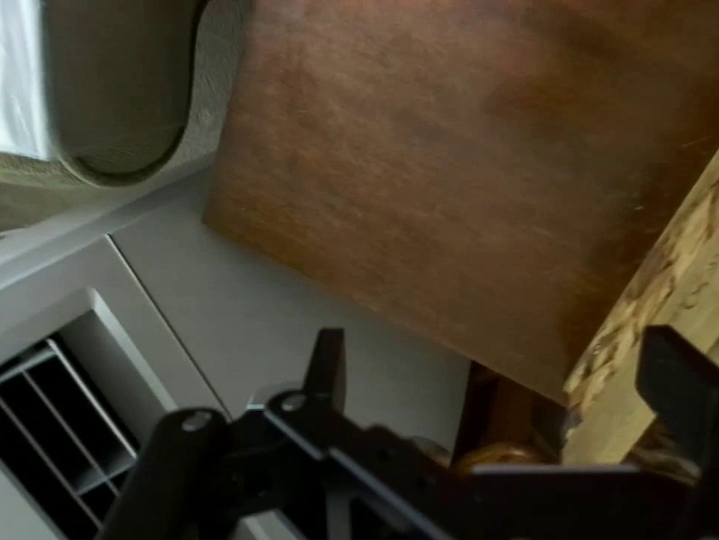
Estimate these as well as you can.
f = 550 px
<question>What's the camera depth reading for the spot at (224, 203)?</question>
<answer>439 millimeters from the camera.</answer>
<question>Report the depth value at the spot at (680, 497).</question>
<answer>I'd estimate 85 millimeters.</answer>
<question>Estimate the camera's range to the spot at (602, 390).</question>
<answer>That's 329 millimeters.</answer>
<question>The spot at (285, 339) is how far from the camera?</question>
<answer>It's 500 millimeters away.</answer>
